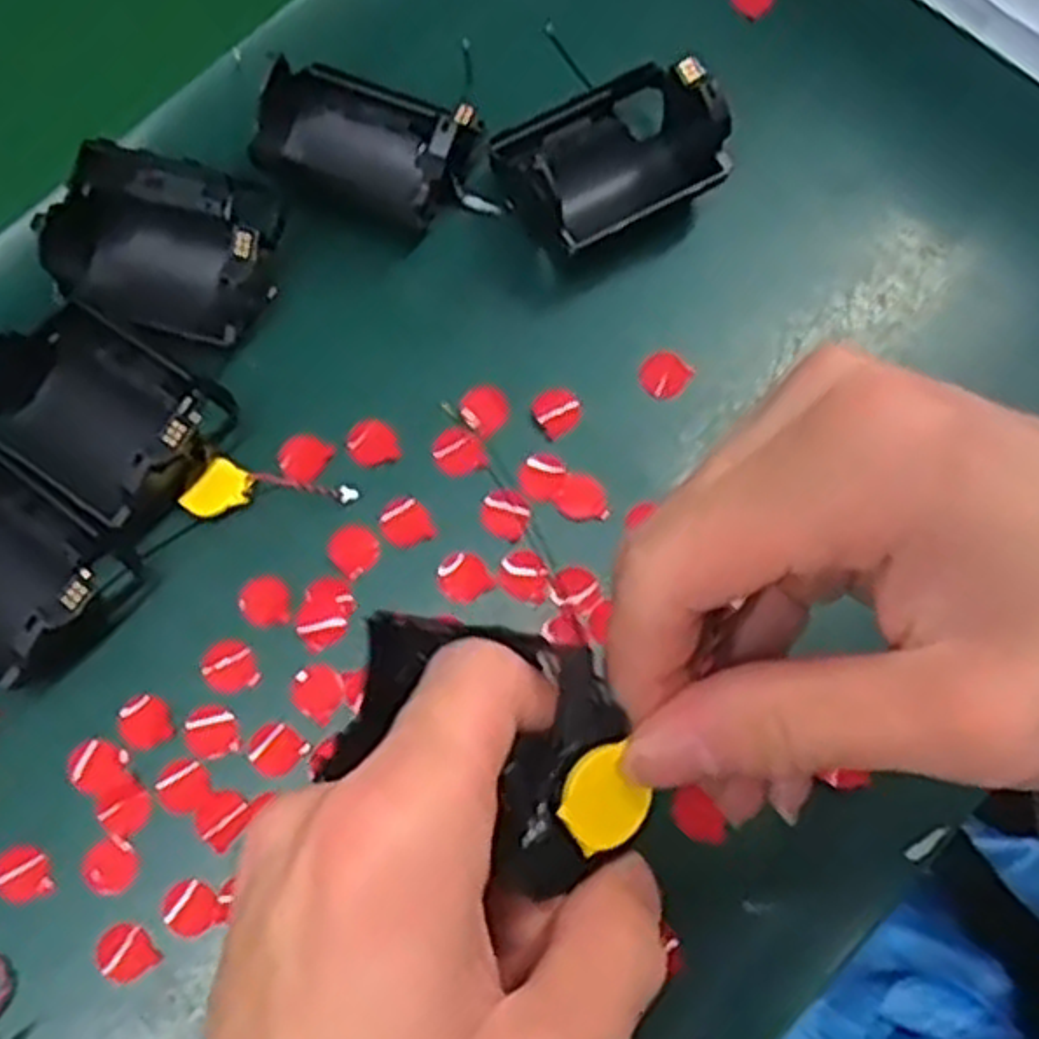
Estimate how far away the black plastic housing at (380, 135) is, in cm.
38.8
